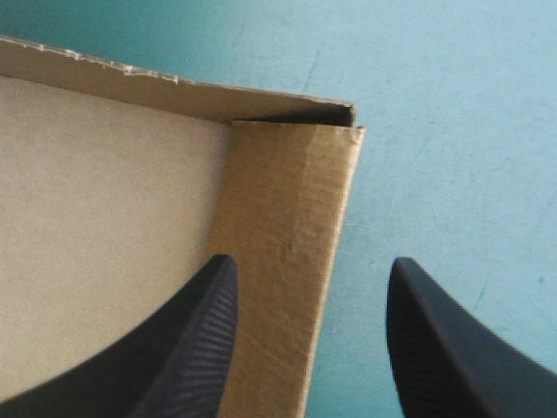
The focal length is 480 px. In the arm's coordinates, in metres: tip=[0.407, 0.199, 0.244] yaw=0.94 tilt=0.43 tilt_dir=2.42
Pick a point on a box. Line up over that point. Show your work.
Box: pixel (290, 206)
Going straight down, the gripper lands at: (303, 257)
Error right in the image ≈ -0.005 m
Error up in the image ≈ 0.020 m
Image right, in the arm's axes = (cos(yaw), sin(yaw)) = (cos(0.94), sin(0.94)) = (0.590, 0.808)
Image up, in the arm's axes = (-sin(yaw), cos(yaw)) = (-0.808, 0.590)
Move = error right × image right + error up × image up = -0.005 × (0.590, 0.808) + 0.020 × (-0.808, 0.590) = (-0.019, 0.008) m
Goal = tip + move = (0.407, 0.199) + (-0.019, 0.008) = (0.388, 0.207) m
Length of the move = √((-0.019)² + 0.008²) = 0.021 m
Already lined up (within 0.02 m)? 0.021 ≥ 0.02, so no
